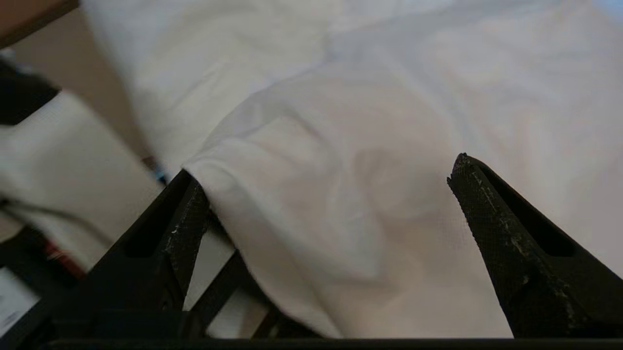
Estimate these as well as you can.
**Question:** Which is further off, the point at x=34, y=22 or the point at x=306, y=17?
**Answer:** The point at x=34, y=22.

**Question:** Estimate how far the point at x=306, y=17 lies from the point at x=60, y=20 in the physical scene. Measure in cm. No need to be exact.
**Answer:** 142 cm.

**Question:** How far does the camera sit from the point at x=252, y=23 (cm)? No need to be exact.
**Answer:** 34 cm.

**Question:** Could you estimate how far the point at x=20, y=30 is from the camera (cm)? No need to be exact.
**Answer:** 116 cm.

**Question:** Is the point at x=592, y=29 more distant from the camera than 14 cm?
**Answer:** Yep.

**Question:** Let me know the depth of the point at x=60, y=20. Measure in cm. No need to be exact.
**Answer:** 123 cm.

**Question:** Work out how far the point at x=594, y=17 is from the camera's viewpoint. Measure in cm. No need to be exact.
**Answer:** 34 cm.

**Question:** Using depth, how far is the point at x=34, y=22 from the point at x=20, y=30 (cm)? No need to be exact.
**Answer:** 6 cm.

